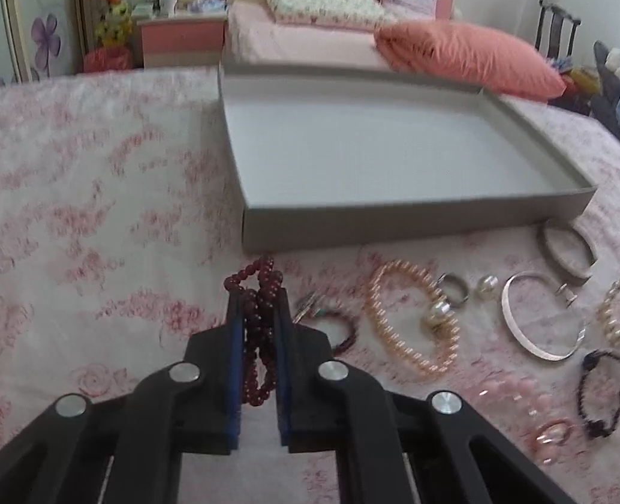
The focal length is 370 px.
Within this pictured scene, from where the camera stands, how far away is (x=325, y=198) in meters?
0.25

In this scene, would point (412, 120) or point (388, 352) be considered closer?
point (388, 352)

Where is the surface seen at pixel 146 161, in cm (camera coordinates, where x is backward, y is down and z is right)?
(-24.6, -6.5, -11.9)

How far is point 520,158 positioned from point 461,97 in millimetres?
109

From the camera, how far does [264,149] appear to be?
274 millimetres

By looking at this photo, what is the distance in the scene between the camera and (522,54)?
1.13 m

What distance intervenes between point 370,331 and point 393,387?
0.108 ft

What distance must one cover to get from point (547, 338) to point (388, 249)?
124 mm

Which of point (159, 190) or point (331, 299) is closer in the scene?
point (331, 299)

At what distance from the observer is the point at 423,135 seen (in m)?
0.33

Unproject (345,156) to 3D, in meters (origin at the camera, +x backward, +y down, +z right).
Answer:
(-0.284, -0.074, 0.029)

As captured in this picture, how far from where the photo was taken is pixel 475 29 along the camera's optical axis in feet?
3.90

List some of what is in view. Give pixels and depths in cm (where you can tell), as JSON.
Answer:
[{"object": "peach pearl bracelet", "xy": [412, 320]}, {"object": "pink flowered bedspread", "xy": [19, 239], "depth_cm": 17.7}, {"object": "dark red bead string", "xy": [262, 329]}, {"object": "silver bangle", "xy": [538, 317]}, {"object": "grey tray", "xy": [415, 221], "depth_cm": 21.8}, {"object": "black bracelet", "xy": [604, 392]}]

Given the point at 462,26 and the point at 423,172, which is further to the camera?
the point at 462,26

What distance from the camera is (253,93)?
0.33 metres

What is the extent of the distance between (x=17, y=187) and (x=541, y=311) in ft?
1.24

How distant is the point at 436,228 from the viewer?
0.23 meters

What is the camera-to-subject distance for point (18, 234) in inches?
7.05
